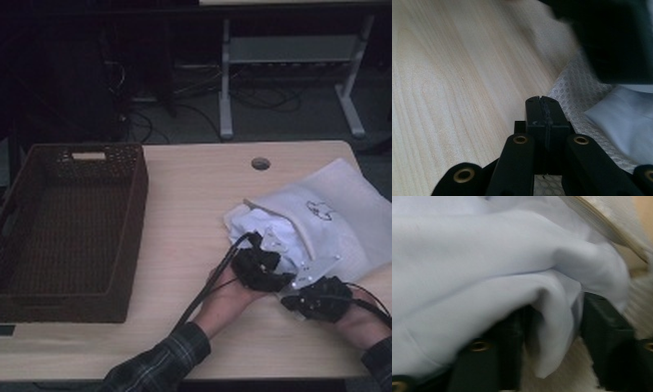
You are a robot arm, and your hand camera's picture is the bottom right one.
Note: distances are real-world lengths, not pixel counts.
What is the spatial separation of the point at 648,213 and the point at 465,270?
0.201 m

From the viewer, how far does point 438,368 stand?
0.068m

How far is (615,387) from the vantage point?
69mm

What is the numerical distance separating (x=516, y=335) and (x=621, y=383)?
0.121 ft

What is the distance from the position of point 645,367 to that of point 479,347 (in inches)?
1.88

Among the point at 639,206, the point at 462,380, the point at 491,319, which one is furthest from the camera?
the point at 639,206

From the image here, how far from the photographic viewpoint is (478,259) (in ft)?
0.283

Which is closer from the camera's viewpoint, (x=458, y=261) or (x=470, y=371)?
(x=470, y=371)

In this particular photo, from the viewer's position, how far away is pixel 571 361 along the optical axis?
10.7cm

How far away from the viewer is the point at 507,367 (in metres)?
0.072

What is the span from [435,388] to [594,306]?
0.059 m

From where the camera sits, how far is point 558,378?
108 mm

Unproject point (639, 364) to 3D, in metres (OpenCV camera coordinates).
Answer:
(0.033, 0.020, 0.061)

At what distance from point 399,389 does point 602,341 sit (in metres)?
0.060

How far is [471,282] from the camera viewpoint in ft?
0.274

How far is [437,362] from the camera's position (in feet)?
0.223

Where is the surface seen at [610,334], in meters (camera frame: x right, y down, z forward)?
(0.028, 0.013, 0.069)

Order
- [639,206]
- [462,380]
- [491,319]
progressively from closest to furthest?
[462,380] → [491,319] → [639,206]

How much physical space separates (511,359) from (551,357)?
0.022m

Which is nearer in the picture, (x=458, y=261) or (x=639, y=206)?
(x=458, y=261)

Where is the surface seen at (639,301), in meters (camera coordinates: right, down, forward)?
(0.064, 0.004, 0.118)

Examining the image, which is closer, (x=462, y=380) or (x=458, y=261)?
(x=462, y=380)

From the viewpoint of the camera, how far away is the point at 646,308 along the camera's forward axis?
0.119m
